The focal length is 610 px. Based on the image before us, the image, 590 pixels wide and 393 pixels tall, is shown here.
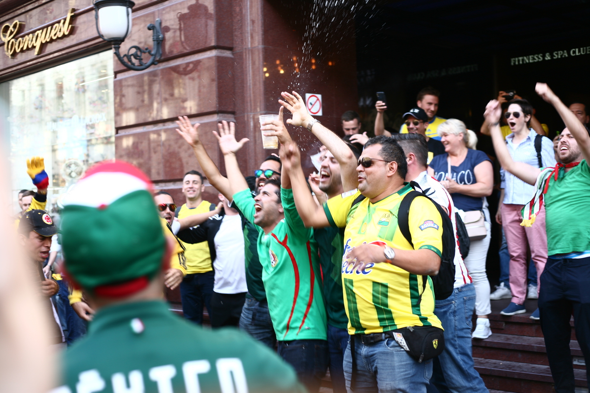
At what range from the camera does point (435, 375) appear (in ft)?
15.0

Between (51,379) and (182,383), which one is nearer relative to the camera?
(51,379)

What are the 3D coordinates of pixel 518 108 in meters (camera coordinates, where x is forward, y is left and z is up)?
(6.22, -2.29, 0.91)

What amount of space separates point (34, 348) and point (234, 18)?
720 centimetres

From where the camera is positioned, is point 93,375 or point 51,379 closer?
point 51,379

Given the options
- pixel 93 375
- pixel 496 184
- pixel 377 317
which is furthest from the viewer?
pixel 496 184

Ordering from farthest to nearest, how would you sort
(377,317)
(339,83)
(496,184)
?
(496,184)
(339,83)
(377,317)

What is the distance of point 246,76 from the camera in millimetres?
7660

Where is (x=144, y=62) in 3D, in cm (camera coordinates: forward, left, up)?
(858, 213, 189)

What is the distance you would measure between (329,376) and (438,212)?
2896 millimetres

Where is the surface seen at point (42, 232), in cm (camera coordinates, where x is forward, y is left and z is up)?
(469, 196, -28)

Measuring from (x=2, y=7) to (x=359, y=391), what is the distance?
10838 mm

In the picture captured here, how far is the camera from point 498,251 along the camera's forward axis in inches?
394

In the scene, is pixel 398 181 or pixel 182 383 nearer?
pixel 182 383

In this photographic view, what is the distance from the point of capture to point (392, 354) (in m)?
3.54

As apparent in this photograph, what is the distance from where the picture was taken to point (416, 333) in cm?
354

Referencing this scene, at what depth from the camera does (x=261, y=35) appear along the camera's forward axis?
24.8 feet

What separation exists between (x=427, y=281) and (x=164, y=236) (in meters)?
2.62

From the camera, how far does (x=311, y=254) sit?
4.23 m

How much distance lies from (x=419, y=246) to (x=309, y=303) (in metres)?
1.01

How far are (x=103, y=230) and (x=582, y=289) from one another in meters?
4.06

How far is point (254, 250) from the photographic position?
17.5 feet

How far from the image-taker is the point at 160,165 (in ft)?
27.4
